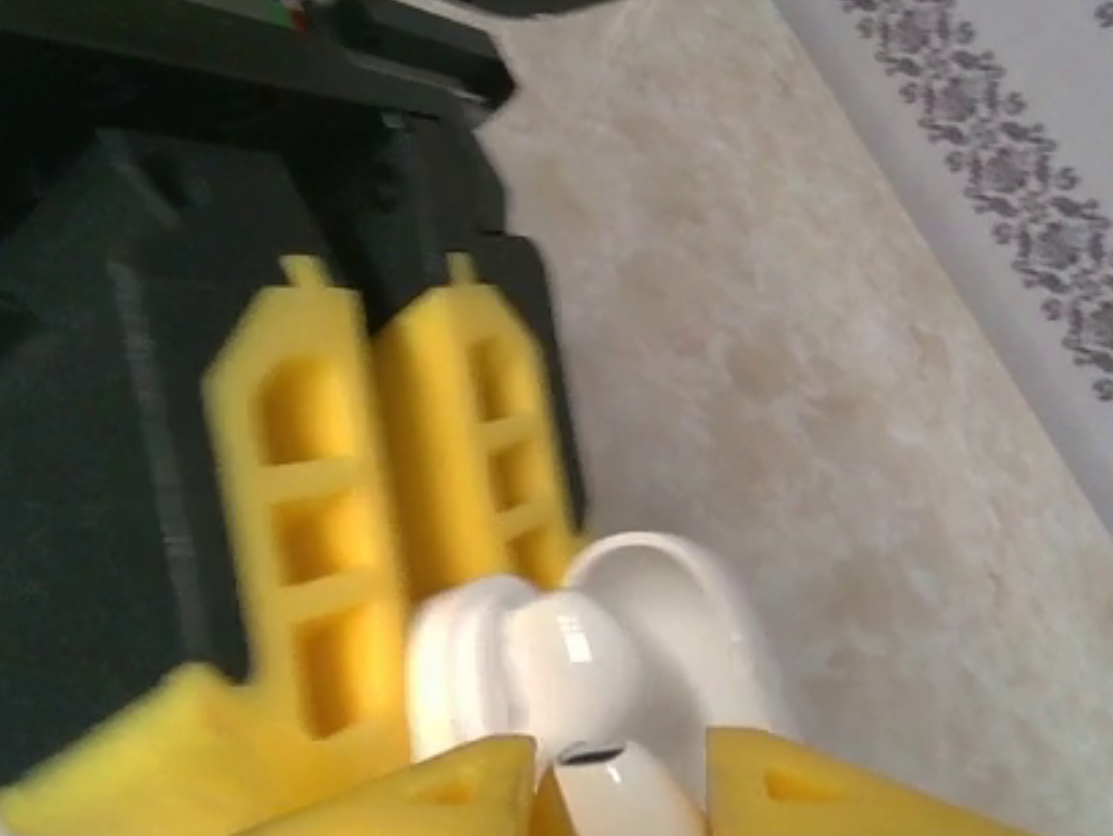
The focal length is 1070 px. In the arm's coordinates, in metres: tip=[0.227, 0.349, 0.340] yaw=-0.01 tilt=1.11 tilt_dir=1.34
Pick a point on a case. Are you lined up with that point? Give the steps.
Case: at (495, 658)
Where the gripper would land if lowered vertically: (624, 786)
Offset right in the image ≈ -0.012 m
Offset up in the image ≈ 0.011 m
Image right, in the arm's axes = (cos(yaw), sin(yaw)) = (cos(-0.01), sin(-0.01)) = (1.000, -0.010)
Image up, in the arm's axes = (-sin(yaw), cos(yaw)) = (0.010, 1.000)
Move = offset right · image right + offset up · image up = -0.012 · (1.000, -0.010) + 0.011 · (0.010, 1.000) = (-0.012, 0.011) m
Goal = tip + move = (0.227, 0.349) + (-0.012, 0.011) = (0.215, 0.360) m
Length of the move = √((-0.012)² + 0.011²) = 0.016 m
Lined up (within 0.02 m)? 0.016 < 0.02, so yes
